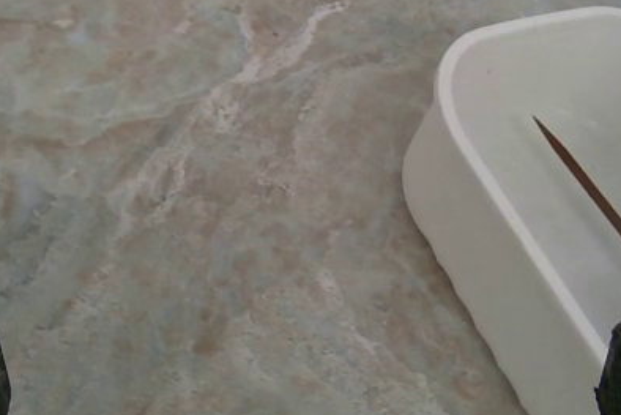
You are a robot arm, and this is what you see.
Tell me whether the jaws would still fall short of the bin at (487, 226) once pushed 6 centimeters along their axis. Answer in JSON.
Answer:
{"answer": true}
